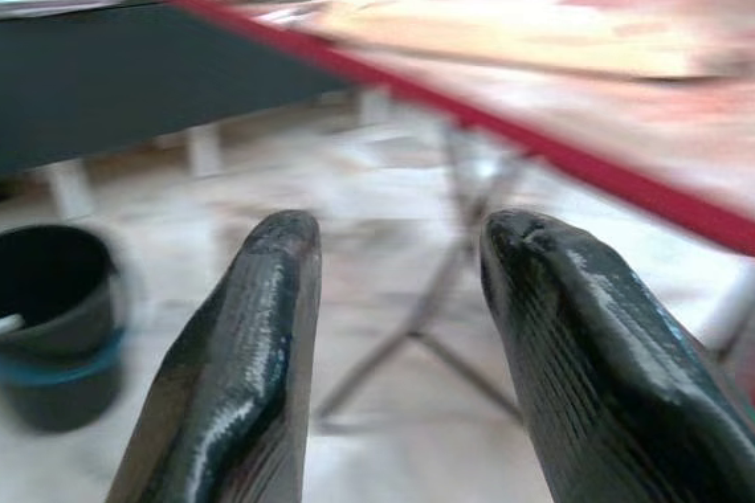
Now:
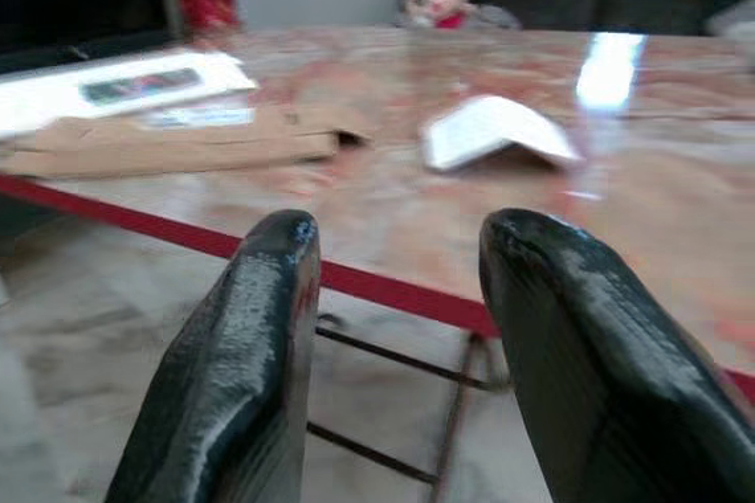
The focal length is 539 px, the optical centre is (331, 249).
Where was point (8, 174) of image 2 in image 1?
[302, 30]
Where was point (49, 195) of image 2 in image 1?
[335, 61]
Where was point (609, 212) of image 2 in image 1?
out of view
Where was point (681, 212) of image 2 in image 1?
out of view
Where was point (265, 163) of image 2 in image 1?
[596, 73]
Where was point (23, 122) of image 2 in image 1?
out of view
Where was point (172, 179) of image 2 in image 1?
[479, 70]
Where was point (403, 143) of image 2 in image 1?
out of view
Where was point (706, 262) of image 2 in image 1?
out of view
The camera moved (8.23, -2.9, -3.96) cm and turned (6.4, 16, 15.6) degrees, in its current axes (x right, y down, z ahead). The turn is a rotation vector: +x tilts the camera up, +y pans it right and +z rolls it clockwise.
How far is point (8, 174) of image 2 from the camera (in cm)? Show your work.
In image 1: (302, 30)
Lens distortion: small
Corrected for the turn = (302, 30) rotated by (-6.4, -16, -15.6) degrees = (97, 121)
Disparity in x = 97 - 8 = 89 px
Pixels from centre = 97 - 331 = -234 px
Depth = (focal length * move right - pixels from centre * move ahead) / disparity = (539 * 8.23 - (-234) * (-3.96)) / 89 = (4435.97 - 926.64) / 89 = 3509.33 / 89 = 39.4 cm
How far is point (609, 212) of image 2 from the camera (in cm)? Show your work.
In image 1: out of view, so can't triangulate
Estimated depth ≈ 31.2 cm
